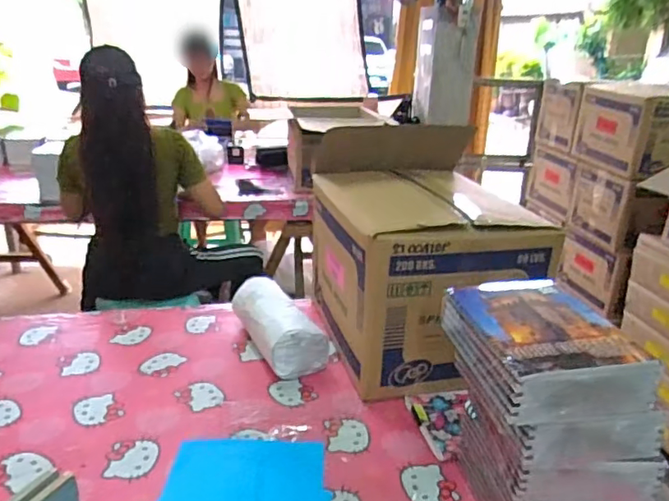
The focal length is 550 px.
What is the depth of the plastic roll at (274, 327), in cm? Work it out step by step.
Endpoints: (240, 285), (322, 369)
Actual span ~ 22.9 cm
Span in pixels = sqrt((322 - 240)**2 + (369 - 285)**2) = 117 px
Distance from the camera = focal length * actual span / span in pixels = 550 * 22.9 / 117 = 107.6 cm
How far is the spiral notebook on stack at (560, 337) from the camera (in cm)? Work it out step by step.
Endpoints: (445, 294), (652, 359)
Actual span ~ 24.7 cm
Span in pixels = sqrt((652 - 445)**2 + (359 - 294)**2) = 217 px
Distance from the camera = focal length * actual span / span in pixels = 550 * 24.7 / 217 = 62.6 cm
